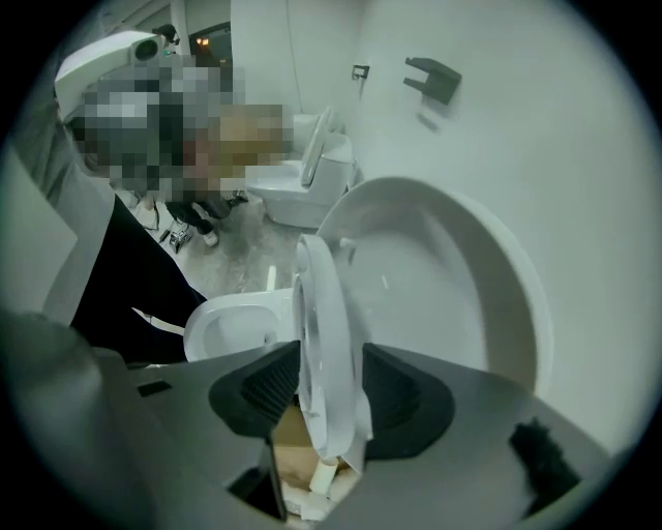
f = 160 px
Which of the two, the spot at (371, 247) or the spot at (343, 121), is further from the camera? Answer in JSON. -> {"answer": "spot at (343, 121)"}
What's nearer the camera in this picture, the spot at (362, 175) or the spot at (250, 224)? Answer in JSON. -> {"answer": "spot at (362, 175)"}
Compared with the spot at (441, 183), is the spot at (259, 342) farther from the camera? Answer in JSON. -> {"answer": true}
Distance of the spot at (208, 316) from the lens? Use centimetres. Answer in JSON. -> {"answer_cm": 51.8}
